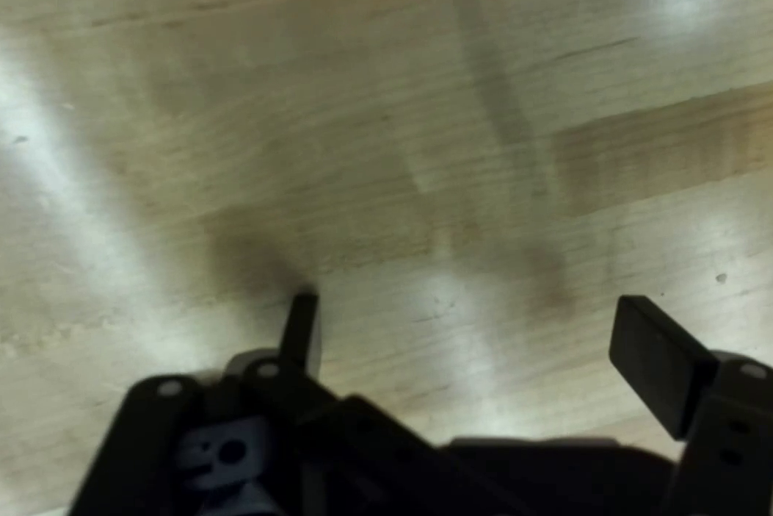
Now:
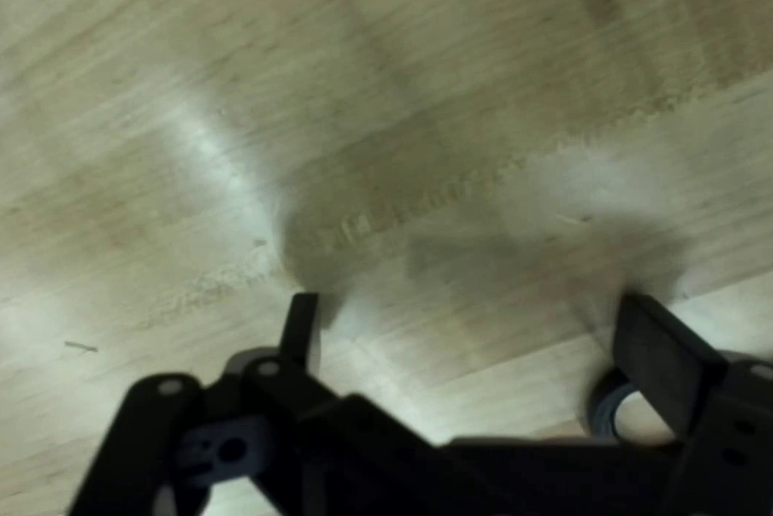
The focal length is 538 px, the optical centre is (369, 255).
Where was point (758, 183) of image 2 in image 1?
hidden
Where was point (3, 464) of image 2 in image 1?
out of view
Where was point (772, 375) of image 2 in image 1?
on the gripper
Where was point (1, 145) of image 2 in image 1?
out of view
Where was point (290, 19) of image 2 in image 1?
out of view
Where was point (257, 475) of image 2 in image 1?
on the gripper
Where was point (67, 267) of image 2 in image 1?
out of view
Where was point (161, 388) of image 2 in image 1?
on the gripper
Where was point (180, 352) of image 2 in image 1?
out of view
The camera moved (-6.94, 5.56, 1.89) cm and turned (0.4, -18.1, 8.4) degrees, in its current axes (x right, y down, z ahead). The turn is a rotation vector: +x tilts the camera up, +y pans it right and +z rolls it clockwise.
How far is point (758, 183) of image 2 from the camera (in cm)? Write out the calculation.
Match in image 1: hidden, so can't triangulate
Depth by eye ~ 14.1 cm
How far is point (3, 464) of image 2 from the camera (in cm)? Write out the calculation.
Match in image 1: out of view, so can't triangulate
Depth by eye ~ 19.5 cm
